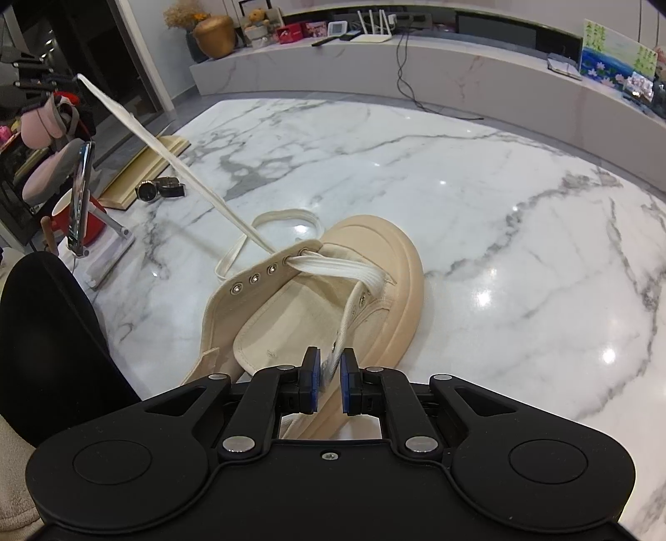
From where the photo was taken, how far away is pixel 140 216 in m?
0.45

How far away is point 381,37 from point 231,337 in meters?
1.63

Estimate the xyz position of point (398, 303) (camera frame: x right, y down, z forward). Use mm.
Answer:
(48, 16, 217)

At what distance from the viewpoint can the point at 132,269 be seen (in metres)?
0.38

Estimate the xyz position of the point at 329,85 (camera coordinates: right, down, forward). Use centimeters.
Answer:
(-1.1, -110.6, 152.3)

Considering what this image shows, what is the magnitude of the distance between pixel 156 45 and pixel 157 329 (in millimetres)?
2751

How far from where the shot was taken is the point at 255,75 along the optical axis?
1719 mm

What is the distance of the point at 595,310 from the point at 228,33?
248.8 cm

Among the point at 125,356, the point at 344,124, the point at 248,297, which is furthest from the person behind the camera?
the point at 344,124

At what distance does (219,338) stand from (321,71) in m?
1.75

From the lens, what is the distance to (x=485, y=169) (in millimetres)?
355

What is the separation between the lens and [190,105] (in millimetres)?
2088

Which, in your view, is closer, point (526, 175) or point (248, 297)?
point (248, 297)

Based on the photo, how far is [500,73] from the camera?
0.95 m

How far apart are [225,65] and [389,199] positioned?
7.183 ft

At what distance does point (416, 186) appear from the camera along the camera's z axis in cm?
35.6

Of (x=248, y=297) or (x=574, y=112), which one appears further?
(x=574, y=112)

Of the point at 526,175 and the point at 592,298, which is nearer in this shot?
the point at 592,298

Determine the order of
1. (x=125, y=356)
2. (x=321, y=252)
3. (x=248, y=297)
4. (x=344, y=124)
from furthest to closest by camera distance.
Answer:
(x=344, y=124), (x=125, y=356), (x=321, y=252), (x=248, y=297)

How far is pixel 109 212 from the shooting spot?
19.66 inches

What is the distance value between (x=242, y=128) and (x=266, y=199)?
26.9 centimetres

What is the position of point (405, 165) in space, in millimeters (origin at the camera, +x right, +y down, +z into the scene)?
(98, -153, 385)

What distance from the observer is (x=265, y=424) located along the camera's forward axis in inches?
2.52
